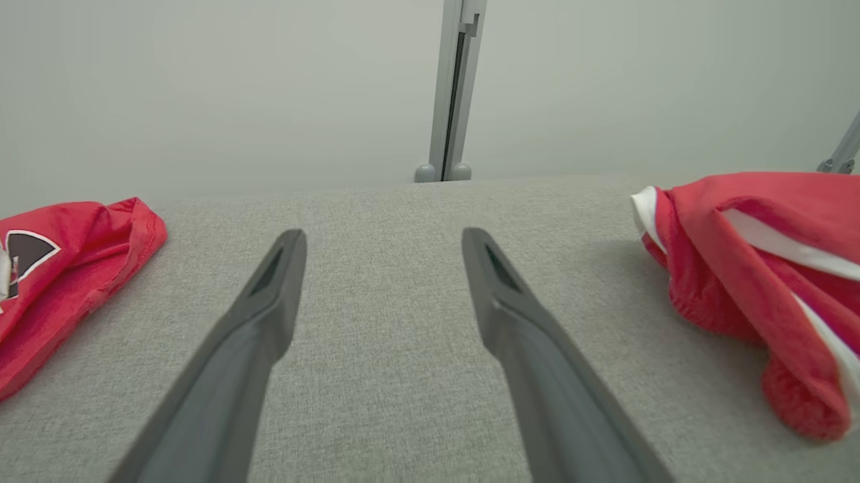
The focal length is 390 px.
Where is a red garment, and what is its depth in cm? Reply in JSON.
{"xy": [776, 243], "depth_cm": 18.4}
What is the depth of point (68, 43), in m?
0.548
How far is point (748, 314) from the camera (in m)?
0.181
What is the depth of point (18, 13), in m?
0.516
